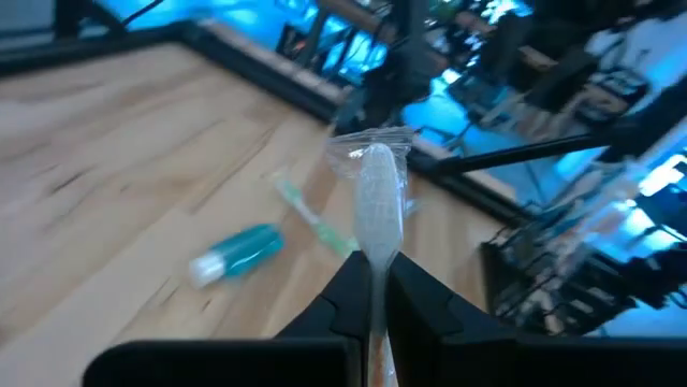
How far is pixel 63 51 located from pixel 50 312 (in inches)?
13.68

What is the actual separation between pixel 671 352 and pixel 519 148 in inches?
23.11

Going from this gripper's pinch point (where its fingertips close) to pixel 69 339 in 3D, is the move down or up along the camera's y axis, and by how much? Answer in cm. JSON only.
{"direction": "down", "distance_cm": 7.1}

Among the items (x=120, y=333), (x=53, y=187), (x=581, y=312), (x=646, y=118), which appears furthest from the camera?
(x=581, y=312)

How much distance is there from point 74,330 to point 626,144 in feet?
2.217

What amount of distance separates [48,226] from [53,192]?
0.122 feet

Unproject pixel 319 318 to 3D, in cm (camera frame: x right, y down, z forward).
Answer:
(-0.5, 2.2, 6.4)

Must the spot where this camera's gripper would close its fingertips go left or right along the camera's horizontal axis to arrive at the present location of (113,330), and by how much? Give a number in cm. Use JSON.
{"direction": "left", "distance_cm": 16.7}

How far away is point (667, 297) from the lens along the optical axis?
621 millimetres

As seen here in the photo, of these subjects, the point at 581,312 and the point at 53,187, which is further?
the point at 581,312

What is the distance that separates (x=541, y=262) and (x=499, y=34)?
0.811 ft

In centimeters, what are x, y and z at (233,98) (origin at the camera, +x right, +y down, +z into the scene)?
(-17.3, -15.1, 53.3)

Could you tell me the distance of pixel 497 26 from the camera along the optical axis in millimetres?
330

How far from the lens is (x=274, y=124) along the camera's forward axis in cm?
53.2

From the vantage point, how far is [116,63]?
1.527 feet

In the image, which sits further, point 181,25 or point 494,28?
point 181,25

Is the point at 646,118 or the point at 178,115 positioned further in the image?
the point at 646,118

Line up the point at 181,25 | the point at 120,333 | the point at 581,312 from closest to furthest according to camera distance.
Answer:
the point at 120,333, the point at 181,25, the point at 581,312

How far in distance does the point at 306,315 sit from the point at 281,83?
609 millimetres

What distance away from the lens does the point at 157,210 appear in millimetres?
320

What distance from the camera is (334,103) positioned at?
0.650 m

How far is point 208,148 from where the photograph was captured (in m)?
0.419

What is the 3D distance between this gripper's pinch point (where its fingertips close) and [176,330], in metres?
0.209

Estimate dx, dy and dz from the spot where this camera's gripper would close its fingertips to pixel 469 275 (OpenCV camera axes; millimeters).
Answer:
(155, 86, 354)

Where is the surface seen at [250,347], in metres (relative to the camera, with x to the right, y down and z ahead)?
(-0.009, 0.015, 0.034)

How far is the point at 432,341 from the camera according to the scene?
0.197 ft

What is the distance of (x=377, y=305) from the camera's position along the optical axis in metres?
0.094
